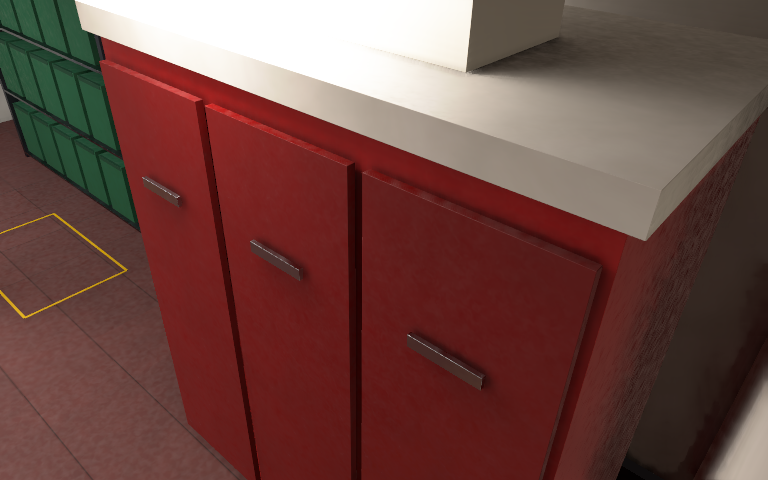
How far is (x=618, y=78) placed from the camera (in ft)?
5.673

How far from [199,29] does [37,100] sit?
5.305 metres

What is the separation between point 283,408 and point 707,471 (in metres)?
1.757

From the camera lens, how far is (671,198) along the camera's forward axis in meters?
1.242

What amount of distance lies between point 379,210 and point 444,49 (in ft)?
1.727

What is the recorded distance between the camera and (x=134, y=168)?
108.78 inches

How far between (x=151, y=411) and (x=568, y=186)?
3.670 metres

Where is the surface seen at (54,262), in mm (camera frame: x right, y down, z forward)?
(-3100, 212, 5471)

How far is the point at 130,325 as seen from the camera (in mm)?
4769

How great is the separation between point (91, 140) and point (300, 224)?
180.20 inches

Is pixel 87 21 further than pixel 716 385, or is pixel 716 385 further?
pixel 716 385

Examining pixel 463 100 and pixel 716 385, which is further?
pixel 716 385

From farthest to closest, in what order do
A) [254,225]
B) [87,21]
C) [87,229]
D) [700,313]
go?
[87,229]
[700,313]
[87,21]
[254,225]

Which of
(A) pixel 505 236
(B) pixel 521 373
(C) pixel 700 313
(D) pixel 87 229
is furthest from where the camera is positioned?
(D) pixel 87 229

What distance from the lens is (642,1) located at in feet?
8.455

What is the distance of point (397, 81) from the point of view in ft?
5.443

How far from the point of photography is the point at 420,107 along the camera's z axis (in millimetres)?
1490

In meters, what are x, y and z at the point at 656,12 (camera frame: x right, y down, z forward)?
(1.199, -1.001, 2.558)

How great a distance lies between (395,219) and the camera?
1.693 m

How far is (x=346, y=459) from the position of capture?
253.4cm

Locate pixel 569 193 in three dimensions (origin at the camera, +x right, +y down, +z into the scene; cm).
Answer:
(40.7, -10.2, 127.7)

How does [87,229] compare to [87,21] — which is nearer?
[87,21]

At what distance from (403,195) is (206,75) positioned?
0.903m
